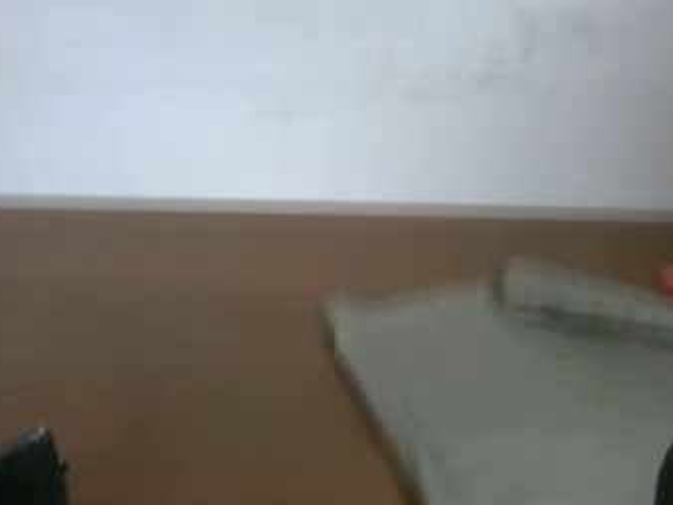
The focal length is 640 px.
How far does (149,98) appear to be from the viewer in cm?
62.9

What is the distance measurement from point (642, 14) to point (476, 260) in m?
0.277

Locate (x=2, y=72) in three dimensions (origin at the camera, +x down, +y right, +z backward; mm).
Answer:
(-173, -320, -619)

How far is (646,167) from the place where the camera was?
64.8 centimetres

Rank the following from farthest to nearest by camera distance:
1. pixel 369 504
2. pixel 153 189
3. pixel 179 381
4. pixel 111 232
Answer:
pixel 153 189 > pixel 111 232 > pixel 179 381 > pixel 369 504

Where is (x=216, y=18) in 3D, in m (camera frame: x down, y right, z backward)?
(-0.217, -0.111, -0.592)

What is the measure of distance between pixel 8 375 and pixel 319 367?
21.3cm

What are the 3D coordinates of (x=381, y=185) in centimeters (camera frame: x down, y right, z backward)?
(-7.0, 4.7, -66.8)

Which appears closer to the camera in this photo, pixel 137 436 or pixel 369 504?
pixel 369 504

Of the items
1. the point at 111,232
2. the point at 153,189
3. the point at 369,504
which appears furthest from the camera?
the point at 153,189

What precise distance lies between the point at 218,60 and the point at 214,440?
368 millimetres

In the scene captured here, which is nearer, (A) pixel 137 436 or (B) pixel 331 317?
(A) pixel 137 436

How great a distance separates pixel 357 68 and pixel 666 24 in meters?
0.292

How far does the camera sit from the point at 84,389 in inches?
17.22

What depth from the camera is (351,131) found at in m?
0.642

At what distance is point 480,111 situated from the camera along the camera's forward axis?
62.8cm

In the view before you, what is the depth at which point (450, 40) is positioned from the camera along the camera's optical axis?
59.6cm

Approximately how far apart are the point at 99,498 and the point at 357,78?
0.423m

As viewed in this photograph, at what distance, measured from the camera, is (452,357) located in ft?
1.489

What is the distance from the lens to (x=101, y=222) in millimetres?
644

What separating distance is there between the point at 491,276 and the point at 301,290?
16.5cm

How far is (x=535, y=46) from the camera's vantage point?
23.42 inches

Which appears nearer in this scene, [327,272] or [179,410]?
[179,410]
